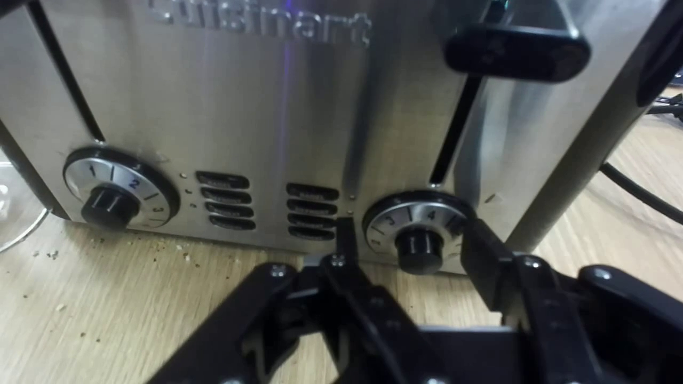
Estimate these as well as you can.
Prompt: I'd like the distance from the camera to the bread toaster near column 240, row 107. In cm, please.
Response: 14.1 cm

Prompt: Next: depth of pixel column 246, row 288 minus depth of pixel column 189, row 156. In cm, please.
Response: -5.4 cm

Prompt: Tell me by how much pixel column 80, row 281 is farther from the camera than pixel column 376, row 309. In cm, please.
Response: 10.9 cm

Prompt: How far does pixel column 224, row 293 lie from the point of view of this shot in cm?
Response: 20.4 cm

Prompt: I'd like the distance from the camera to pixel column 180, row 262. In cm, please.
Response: 21.4 cm

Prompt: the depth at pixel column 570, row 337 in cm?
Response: 8.4 cm

